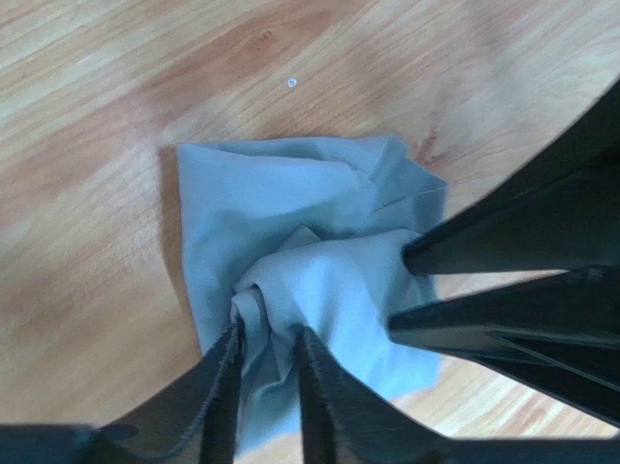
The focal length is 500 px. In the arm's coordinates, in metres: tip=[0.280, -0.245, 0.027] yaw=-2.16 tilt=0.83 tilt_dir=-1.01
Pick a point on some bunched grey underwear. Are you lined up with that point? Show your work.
Bunched grey underwear: pixel (294, 213)
Spot straight below the gripper: (270, 339)
Gap right in the image ≈ 0.013 m
Gap up in the image ≈ 0.036 m
Image right, in the arm's axes = (cos(yaw), sin(yaw)) = (cos(-2.16), sin(-2.16)) = (-0.556, -0.831)
Image up, in the arm's axes = (-sin(yaw), cos(yaw)) = (0.831, -0.556)
Move = gap right × image right + gap up × image up = 0.013 × (-0.556, -0.831) + 0.036 × (0.831, -0.556) = (0.023, -0.031) m
Goal = tip + move = (0.280, -0.245) + (0.023, -0.031) = (0.303, -0.276) m
Distance to move = √(0.023² + (-0.031)²) = 0.039 m
Lined up (within 0.02 m)? 0.039 ≥ 0.02, so no
